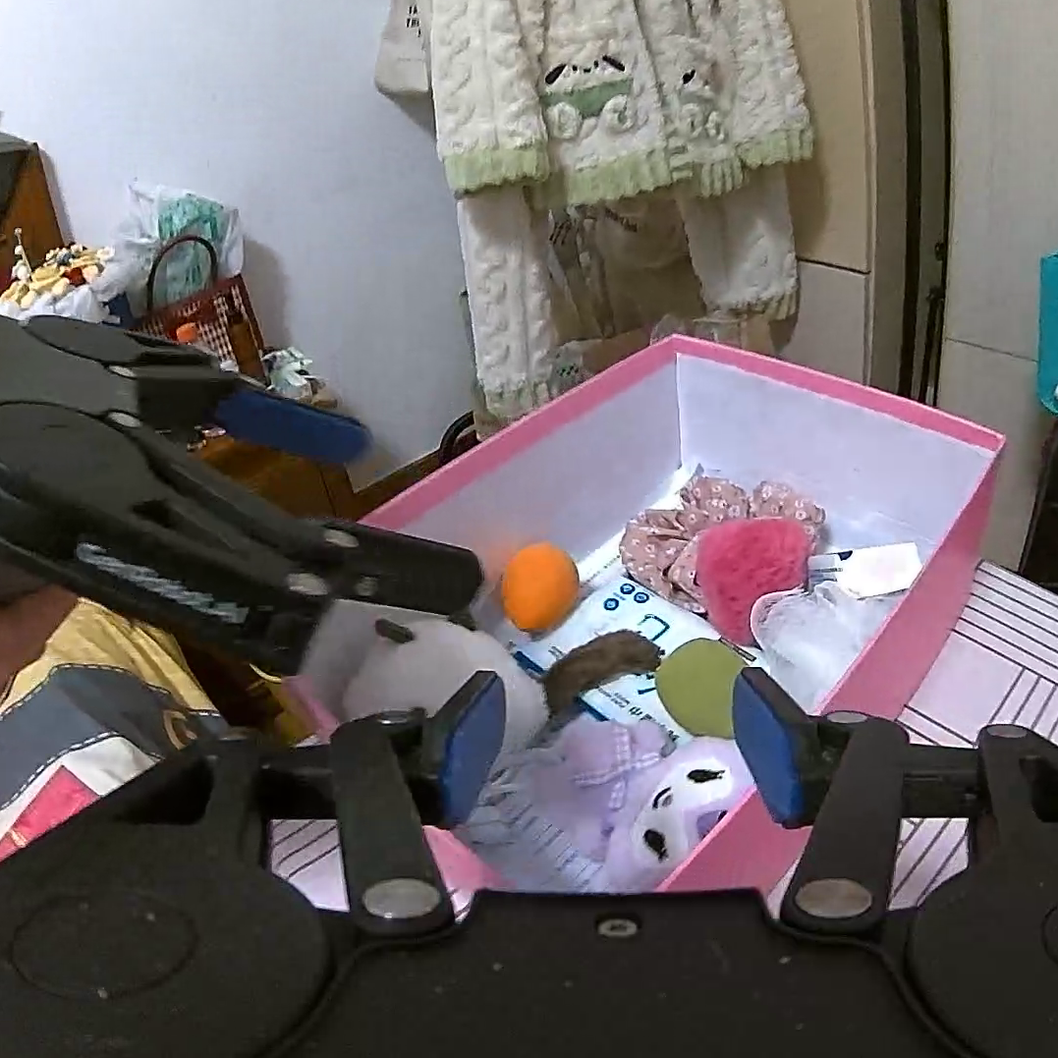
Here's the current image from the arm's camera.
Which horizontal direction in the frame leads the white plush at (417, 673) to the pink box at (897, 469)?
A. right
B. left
A
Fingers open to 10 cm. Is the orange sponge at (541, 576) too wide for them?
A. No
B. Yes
A
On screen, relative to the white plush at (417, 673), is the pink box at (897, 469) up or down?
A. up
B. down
A
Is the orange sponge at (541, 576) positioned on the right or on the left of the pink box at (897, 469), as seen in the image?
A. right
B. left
B
